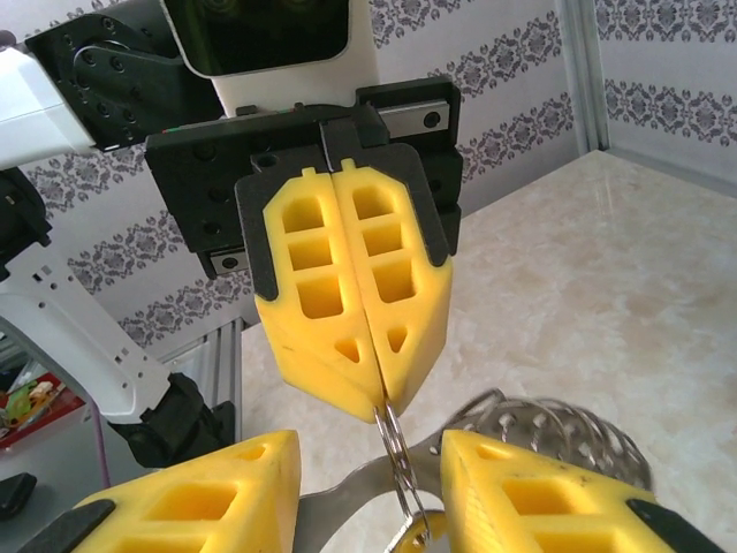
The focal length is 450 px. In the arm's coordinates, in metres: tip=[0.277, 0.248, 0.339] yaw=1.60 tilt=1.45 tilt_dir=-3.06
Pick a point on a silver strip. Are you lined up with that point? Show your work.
Silver strip: at (410, 120)
Spot straight below the gripper: (400, 495)
Gap right in the picture ≈ 0.029 m
Gap up in the picture ≈ 0.099 m
Picture right, in the arm's axes = (cos(yaw), sin(yaw)) = (cos(1.60), sin(1.60)) = (-0.029, 1.000)
Picture up, in the arm's axes = (-sin(yaw), cos(yaw)) = (-1.000, -0.029)
Move = gap right × picture right + gap up × picture up = 0.029 × (-0.029, 1.000) + 0.099 × (-1.000, -0.029) = (-0.100, 0.026) m
Goal = tip + move = (0.277, 0.248) + (-0.100, 0.026) = (0.177, 0.274) m
Length of the move = √((-0.100)² + 0.026²) = 0.103 m
Lined up (within 0.02 m)? 0.103 ≥ 0.02, so no
